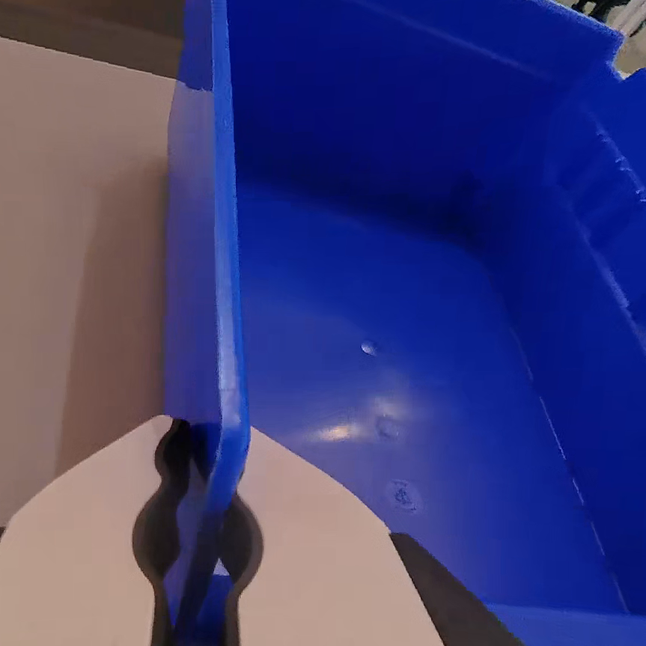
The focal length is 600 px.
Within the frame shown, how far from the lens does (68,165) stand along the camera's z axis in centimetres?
30.9

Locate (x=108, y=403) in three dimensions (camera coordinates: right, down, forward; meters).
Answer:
(-0.083, 0.031, 0.221)

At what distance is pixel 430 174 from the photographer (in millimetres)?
389

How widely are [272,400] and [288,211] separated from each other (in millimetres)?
128

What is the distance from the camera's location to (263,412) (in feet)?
0.770

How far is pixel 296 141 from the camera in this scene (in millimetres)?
358

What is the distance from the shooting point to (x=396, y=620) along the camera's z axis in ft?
0.247

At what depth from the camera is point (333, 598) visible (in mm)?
77

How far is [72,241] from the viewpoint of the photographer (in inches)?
10.77

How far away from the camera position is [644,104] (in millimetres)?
329

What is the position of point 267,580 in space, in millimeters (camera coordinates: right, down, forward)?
(-8, 36, 79)

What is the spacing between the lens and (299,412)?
0.243m

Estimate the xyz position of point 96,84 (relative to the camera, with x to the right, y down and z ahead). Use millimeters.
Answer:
(-132, -130, 366)
